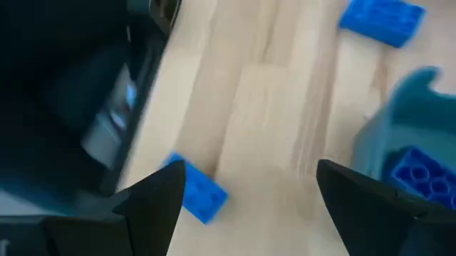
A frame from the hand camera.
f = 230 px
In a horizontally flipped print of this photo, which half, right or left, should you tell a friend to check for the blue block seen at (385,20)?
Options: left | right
left
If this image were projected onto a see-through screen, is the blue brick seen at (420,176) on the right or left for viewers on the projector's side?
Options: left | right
right
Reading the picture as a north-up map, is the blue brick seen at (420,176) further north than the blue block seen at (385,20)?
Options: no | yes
no
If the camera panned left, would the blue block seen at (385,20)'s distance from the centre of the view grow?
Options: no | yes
yes
